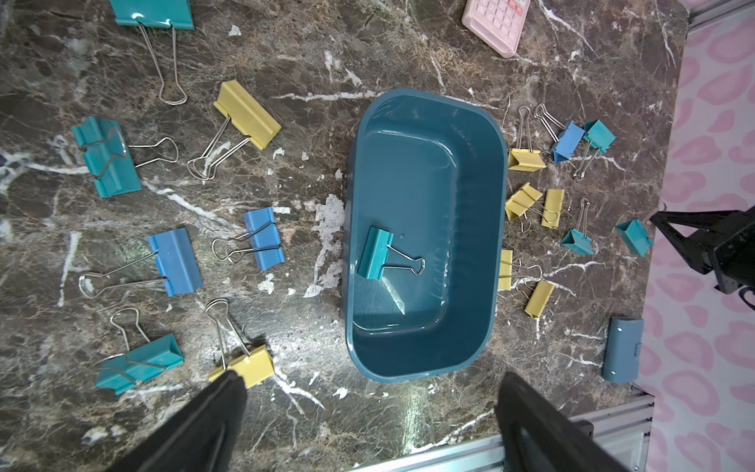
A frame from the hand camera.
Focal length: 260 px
> Could you tell me how far to the left or right the teal binder clip near (132, 367) is from the fingers (cm)? Count right as positive.
-18.6
> how far ahead along the gripper direction is the teal binder clip near (132, 367)
I need it in cm.
7.9
